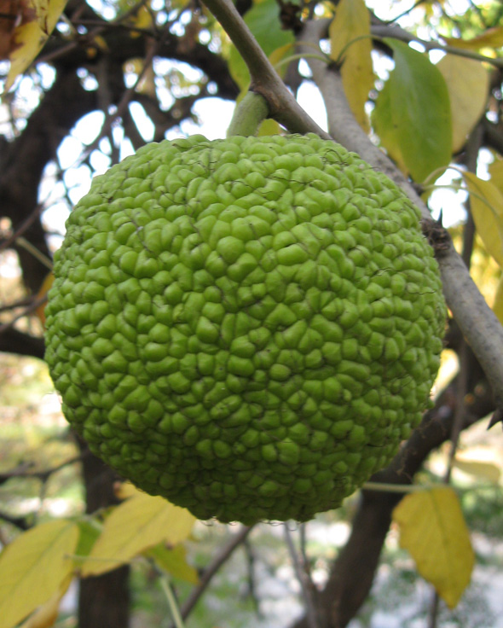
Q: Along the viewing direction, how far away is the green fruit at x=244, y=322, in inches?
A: 9.6 inches.
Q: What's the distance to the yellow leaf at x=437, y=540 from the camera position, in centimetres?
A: 35.5 centimetres.
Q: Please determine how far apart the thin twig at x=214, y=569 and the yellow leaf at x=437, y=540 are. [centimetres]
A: 13.1 centimetres.
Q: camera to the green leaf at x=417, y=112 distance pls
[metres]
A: 0.335 metres.
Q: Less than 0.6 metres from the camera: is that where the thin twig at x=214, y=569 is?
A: Yes.
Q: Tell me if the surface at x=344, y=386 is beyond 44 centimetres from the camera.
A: No.
